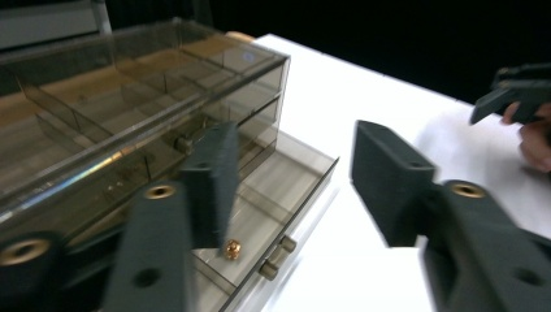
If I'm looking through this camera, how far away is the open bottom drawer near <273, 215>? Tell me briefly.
9.5 in from the camera.
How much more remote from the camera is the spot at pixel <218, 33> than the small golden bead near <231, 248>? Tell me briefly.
Roughly 2.4 in farther from the camera.
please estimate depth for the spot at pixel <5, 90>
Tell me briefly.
Approximately 7.4 in.
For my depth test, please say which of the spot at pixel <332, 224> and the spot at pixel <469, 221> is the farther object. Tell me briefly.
The spot at pixel <332, 224>, I'd say.
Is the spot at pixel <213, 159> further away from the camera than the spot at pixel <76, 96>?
no
